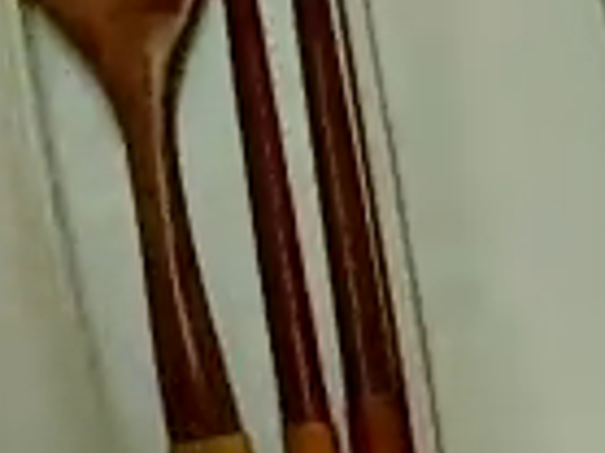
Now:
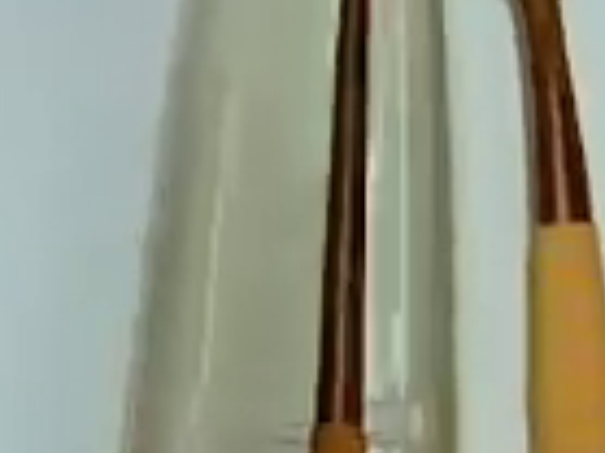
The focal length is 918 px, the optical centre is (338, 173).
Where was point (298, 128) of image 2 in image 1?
out of view
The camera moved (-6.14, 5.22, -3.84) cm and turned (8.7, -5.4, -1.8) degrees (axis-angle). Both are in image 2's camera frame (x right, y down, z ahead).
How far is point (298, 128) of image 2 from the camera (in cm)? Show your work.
In image 1: out of view, so can't triangulate
Depth ≈ 18.5 cm
